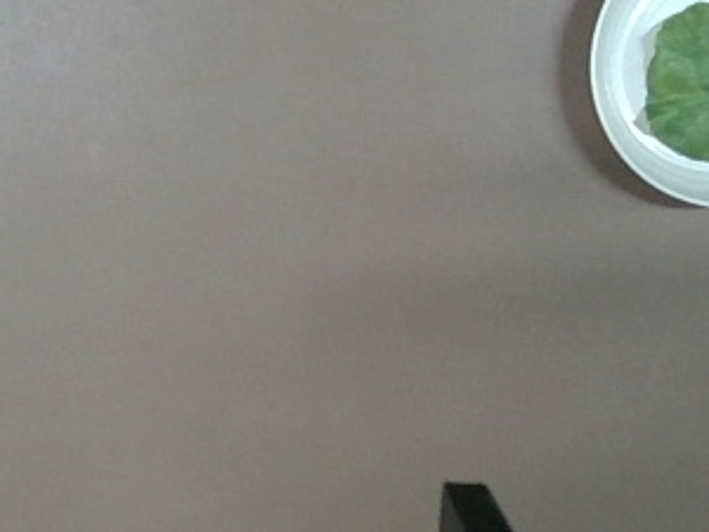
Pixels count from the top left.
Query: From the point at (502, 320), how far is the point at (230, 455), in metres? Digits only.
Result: 0.22
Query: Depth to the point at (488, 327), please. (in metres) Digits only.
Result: 0.68
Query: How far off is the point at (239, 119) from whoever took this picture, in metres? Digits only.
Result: 0.62
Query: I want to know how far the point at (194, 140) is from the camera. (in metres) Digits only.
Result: 0.62
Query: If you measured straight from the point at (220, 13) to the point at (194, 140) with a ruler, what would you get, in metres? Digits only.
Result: 0.09
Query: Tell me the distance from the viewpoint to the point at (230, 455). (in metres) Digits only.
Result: 0.67
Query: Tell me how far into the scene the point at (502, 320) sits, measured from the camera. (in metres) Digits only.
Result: 0.68
